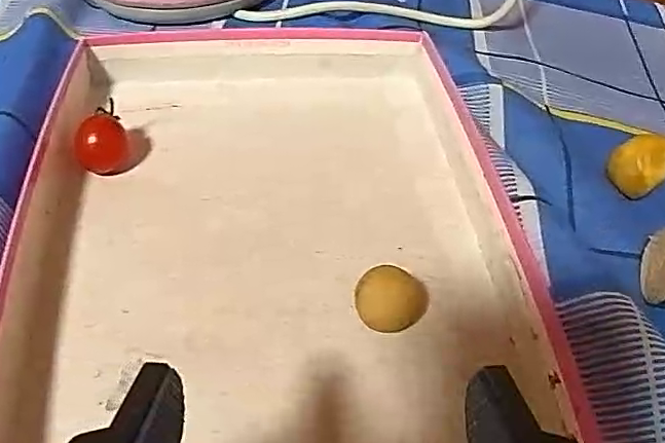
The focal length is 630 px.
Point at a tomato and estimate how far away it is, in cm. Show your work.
Pixel: (101, 136)
Endpoints: (101, 110), (101, 174)
Size in pixels = 174 - 110 = 64 px
Real size ≈ 2.8 cm
Depth = focal length · real size / size in pixels = 630 · 2.8 / 64 = 27.6 cm
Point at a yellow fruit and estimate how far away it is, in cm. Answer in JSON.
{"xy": [643, 158], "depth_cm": 28.9}
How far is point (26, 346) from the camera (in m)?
0.202
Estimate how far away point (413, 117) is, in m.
0.321
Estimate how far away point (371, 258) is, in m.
0.254
